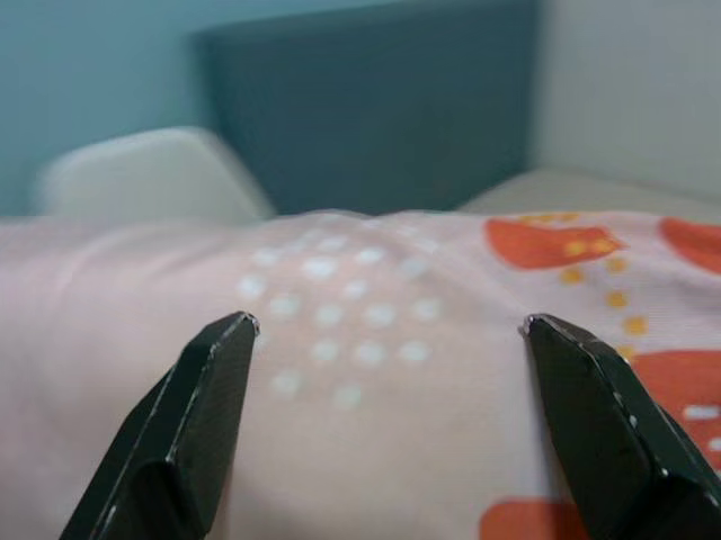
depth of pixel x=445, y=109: 881 millimetres
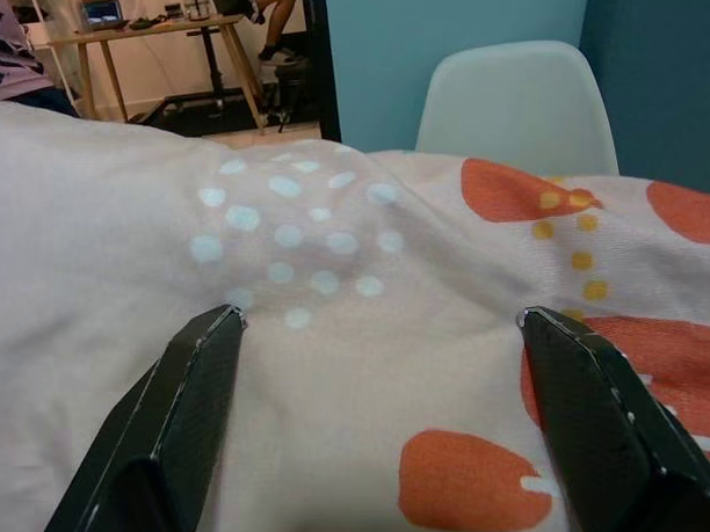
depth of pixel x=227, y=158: 127 millimetres
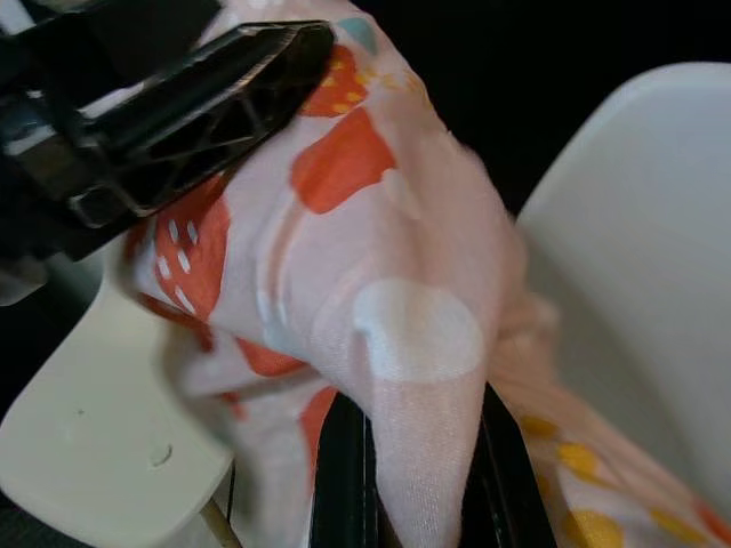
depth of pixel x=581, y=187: 430 millimetres
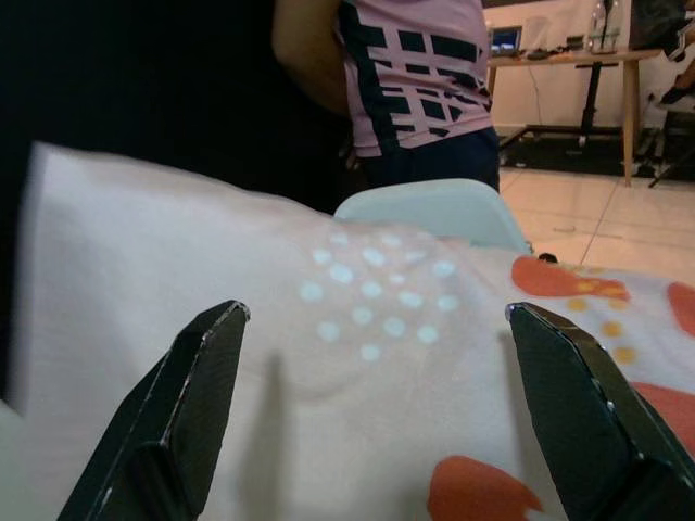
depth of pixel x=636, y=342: 129 millimetres
